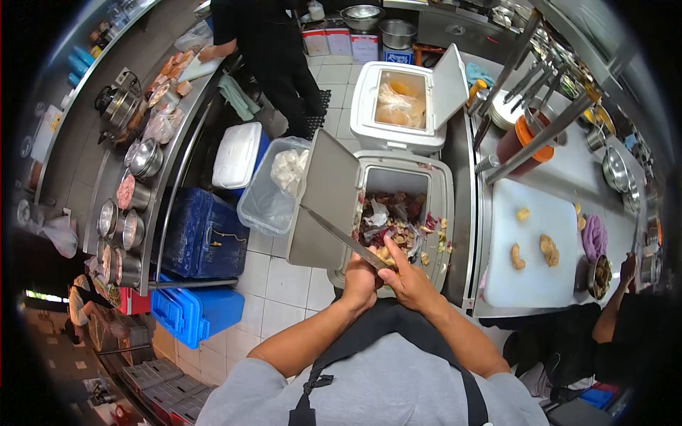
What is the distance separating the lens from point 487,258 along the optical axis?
1.571ft

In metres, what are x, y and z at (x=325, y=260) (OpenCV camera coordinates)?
(-0.051, 0.102, 0.520)

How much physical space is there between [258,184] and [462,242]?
1151 mm

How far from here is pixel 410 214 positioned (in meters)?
0.96

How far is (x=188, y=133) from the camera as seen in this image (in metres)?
0.77

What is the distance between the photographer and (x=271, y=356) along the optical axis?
31.9 cm

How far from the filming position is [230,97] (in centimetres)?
99.8

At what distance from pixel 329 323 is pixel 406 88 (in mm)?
1168

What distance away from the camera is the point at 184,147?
770 millimetres

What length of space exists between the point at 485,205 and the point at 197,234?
123.0 centimetres

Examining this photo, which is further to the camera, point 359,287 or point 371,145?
point 371,145

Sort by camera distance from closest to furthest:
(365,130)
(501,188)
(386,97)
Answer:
(501,188), (365,130), (386,97)

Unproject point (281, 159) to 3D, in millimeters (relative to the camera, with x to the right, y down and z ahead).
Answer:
(-379, -343, 1212)

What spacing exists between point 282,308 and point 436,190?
3.985ft

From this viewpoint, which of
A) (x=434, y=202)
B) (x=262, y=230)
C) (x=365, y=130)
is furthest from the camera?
(x=262, y=230)

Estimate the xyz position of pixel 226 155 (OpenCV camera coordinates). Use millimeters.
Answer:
(-763, -400, 1208)

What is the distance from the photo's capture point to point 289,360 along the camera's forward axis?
318 mm

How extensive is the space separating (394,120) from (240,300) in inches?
57.07

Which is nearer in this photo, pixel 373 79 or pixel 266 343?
pixel 266 343

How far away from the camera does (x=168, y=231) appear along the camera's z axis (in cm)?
91.5

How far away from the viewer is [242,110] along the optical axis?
3.605 ft

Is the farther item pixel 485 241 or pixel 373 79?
pixel 373 79

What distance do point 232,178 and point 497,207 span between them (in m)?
1.32
